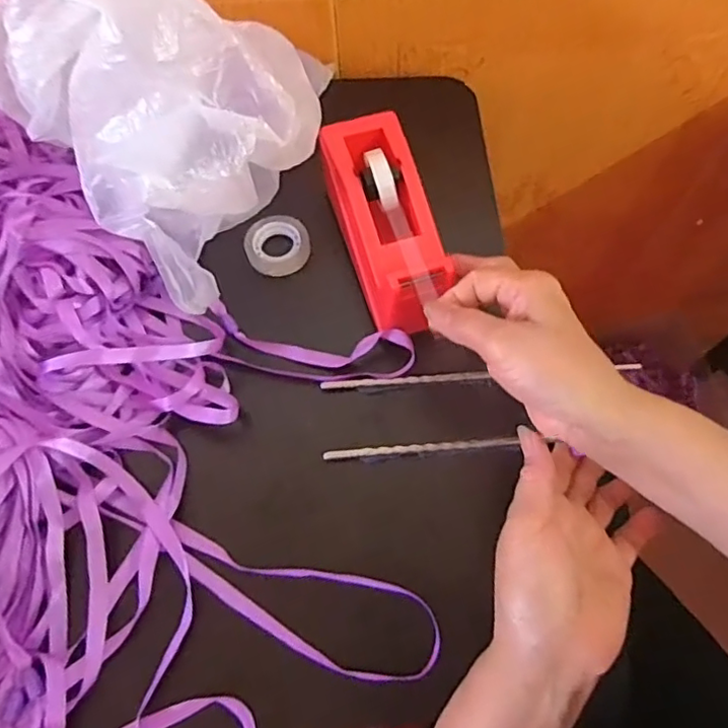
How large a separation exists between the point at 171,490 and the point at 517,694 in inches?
9.02

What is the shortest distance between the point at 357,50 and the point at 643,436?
0.42 meters

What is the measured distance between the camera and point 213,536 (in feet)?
1.27

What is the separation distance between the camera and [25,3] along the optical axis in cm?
29.9

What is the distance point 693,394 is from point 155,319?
3.416 ft

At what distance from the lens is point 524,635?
0.30 m

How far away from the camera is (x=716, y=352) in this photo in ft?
3.46

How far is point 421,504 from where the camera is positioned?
42.0cm

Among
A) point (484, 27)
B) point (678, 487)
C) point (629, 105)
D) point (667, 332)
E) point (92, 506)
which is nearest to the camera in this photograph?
point (678, 487)

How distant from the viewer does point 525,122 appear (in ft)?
2.14

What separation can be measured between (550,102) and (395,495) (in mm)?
469

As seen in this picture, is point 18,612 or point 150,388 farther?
point 150,388

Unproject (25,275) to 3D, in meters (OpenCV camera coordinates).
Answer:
(-0.222, -0.060, 0.418)

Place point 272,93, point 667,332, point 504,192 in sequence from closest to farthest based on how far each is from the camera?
point 272,93 → point 504,192 → point 667,332

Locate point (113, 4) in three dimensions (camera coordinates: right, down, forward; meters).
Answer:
(-0.118, -0.172, 0.290)

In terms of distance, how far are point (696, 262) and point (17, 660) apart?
1033 mm

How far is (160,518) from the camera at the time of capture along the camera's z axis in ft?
1.23

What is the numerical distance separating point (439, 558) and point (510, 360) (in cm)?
18.2

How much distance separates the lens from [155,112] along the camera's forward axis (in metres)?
0.35

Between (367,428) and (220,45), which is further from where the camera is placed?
(367,428)

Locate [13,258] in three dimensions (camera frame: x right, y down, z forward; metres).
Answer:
(-0.226, -0.070, 0.410)

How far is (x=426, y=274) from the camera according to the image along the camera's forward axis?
0.37m

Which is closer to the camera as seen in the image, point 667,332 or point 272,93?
point 272,93
